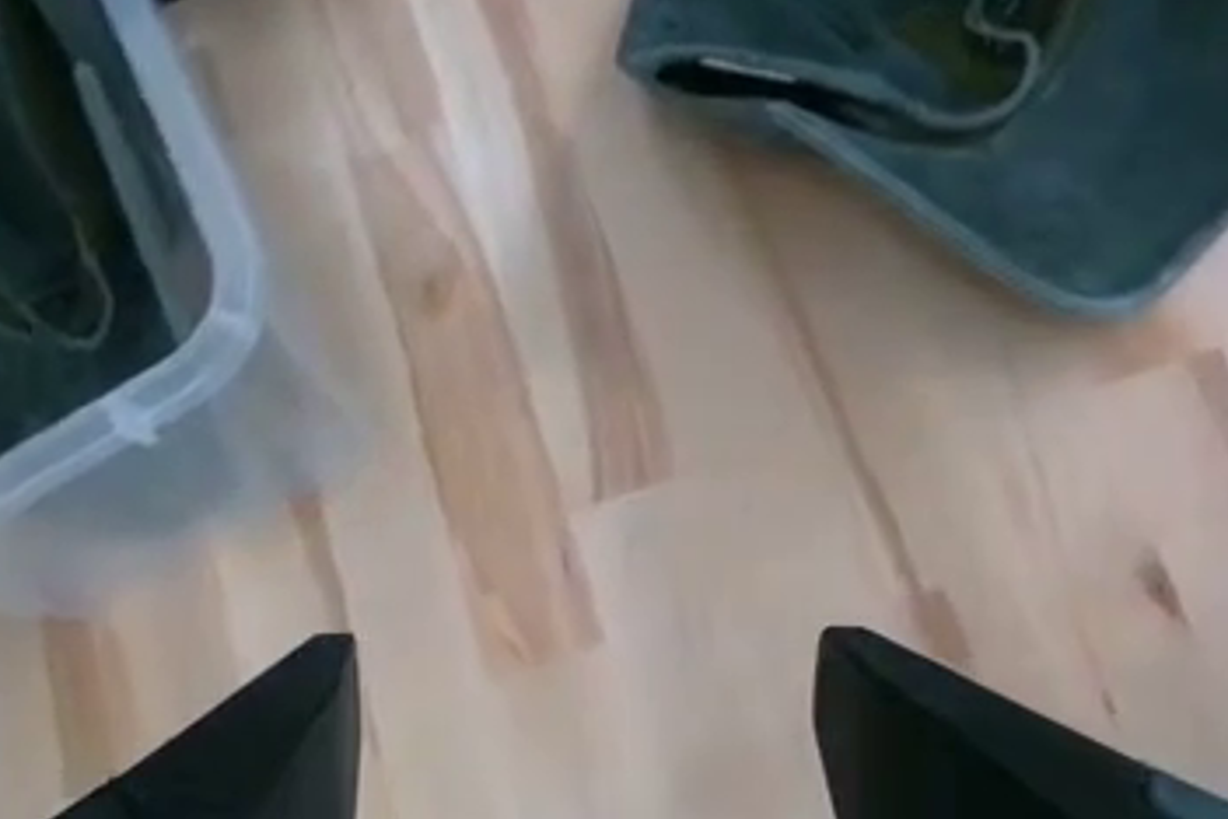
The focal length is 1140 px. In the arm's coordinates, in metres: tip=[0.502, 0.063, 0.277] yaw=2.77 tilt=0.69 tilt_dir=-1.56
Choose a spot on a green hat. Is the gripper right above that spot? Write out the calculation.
Green hat: at (1040, 43)
Going straight down, the gripper lands at: (796, 783)
Gap right in the image ≈ 0.099 m
Gap up in the image ≈ 0.240 m
Image right, in the arm's axes = (cos(yaw), sin(yaw)) = (cos(2.77), sin(2.77)) = (-0.932, 0.363)
Image up, in the arm's axes = (-sin(yaw), cos(yaw)) = (-0.363, -0.932)
Move = gap right × image right + gap up × image up = 0.099 × (-0.932, 0.363) + 0.240 × (-0.363, -0.932) = (-0.179, -0.188) m
Goal = tip + move = (0.502, 0.063) + (-0.179, -0.188) = (0.323, -0.125) m
Length of the move = √((-0.179)² + (-0.188)²) = 0.260 m
Lined up (within 0.02 m)? 0.260 ≥ 0.02, so no
